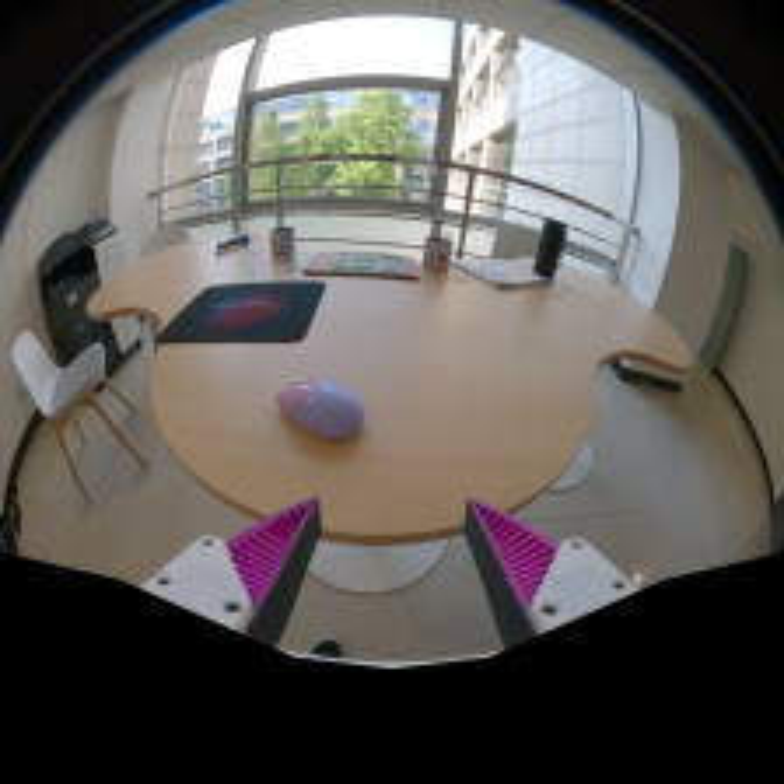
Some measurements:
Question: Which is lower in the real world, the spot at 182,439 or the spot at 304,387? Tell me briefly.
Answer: Of the spot at 182,439 and the spot at 304,387, the spot at 182,439 is lower.

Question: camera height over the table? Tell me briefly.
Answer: The camera is 24.0 centimeters above the table.

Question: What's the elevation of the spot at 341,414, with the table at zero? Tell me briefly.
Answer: Relative to the table, the height of the spot at 341,414 is 2.3 centimeters.

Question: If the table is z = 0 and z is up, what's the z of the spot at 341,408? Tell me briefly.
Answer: Measured up from the table, the spot at 341,408 is at 2.6 centimeters.

